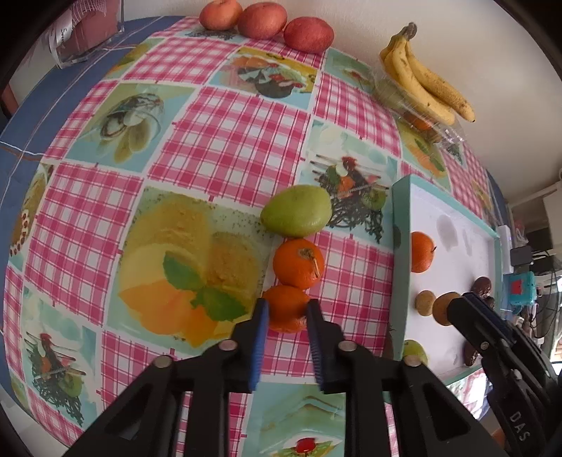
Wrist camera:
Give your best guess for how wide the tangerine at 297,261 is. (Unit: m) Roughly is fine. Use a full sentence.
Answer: For the tangerine at 297,261, the width is 0.03 meters.
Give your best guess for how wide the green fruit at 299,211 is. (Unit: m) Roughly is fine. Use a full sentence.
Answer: For the green fruit at 299,211, the width is 0.05 meters.
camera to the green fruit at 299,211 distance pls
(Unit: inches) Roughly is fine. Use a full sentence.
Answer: Along the camera's viewing axis, the green fruit at 299,211 is 6 inches out.
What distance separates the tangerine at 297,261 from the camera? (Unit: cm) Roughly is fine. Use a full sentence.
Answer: Relative to the camera, the tangerine at 297,261 sits at a depth of 14 centimeters.
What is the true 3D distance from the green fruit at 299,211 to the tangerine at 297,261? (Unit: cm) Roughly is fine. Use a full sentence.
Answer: The green fruit at 299,211 and the tangerine at 297,261 sit about 3 centimeters from each other.
